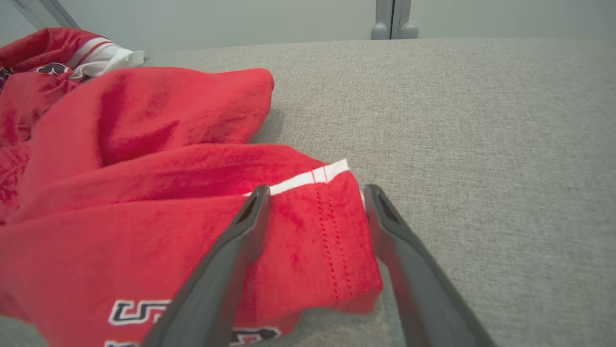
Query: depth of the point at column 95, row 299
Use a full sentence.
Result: The depth of the point at column 95, row 299 is 81 millimeters.
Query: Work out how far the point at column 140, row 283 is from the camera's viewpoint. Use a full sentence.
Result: Measured from the camera, the point at column 140, row 283 is 84 millimeters away.
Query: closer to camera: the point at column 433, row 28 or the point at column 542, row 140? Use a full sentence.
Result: Of the point at column 433, row 28 and the point at column 542, row 140, nearest the camera position is the point at column 542, row 140.
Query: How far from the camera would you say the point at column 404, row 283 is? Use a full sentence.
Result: The point at column 404, row 283 lies at roughly 68 millimeters from the camera.
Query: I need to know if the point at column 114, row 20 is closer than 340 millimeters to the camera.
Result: Nope
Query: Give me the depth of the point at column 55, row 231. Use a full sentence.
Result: The camera is separated from the point at column 55, row 231 by 86 millimeters.
